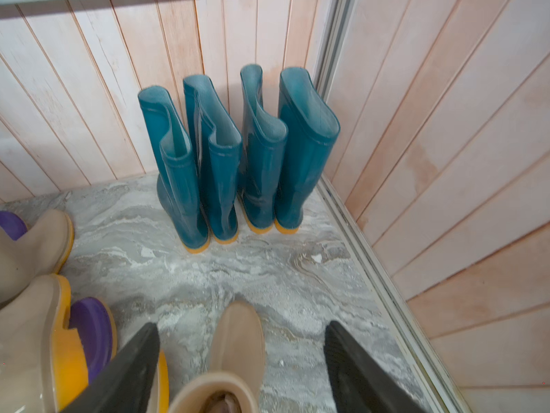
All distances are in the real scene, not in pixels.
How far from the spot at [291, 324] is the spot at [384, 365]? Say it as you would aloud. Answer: one hundred fifty-seven millimetres
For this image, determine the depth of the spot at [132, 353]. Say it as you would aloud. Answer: seventy-four millimetres
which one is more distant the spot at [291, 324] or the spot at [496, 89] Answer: the spot at [291, 324]
